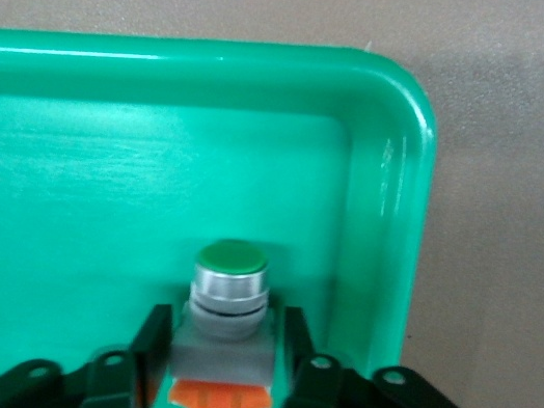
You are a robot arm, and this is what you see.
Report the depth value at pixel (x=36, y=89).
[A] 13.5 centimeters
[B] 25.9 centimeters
[A] 13.5 centimeters
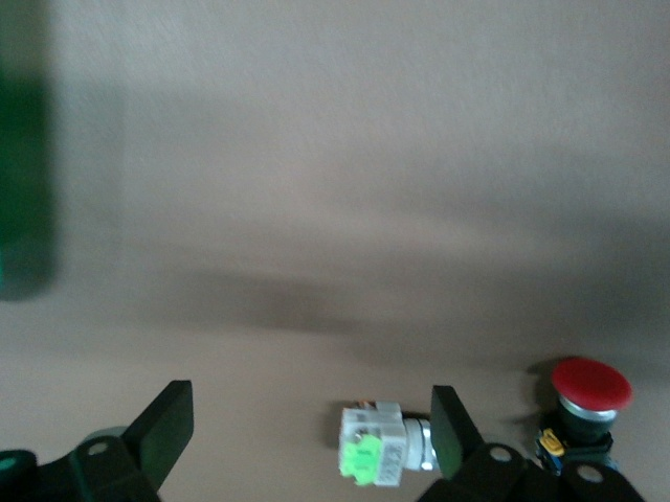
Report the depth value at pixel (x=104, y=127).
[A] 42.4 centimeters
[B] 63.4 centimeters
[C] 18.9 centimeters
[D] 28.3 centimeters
[C] 18.9 centimeters
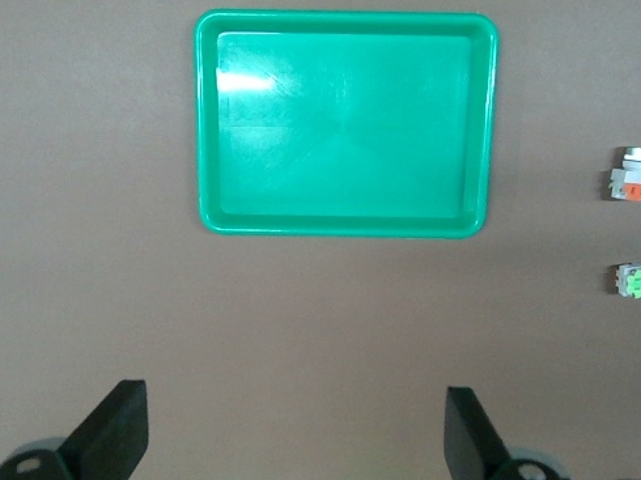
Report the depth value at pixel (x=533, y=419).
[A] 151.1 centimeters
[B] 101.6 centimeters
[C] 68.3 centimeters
[C] 68.3 centimeters
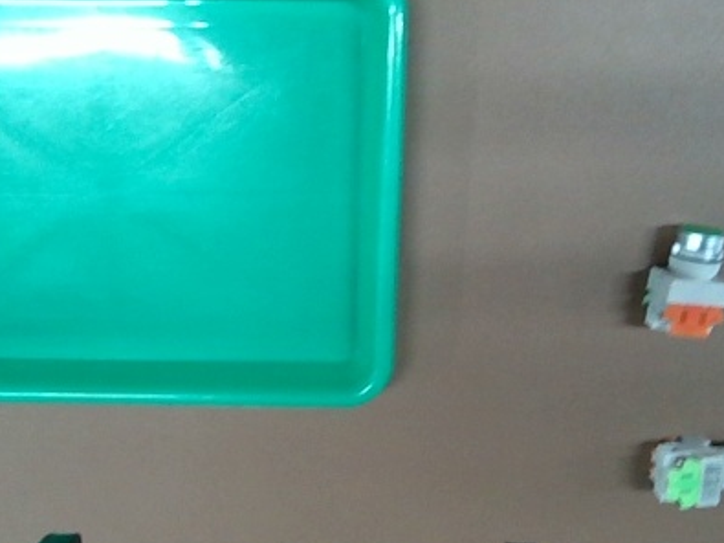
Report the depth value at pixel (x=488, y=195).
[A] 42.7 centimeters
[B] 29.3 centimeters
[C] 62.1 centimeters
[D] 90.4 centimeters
[A] 42.7 centimeters
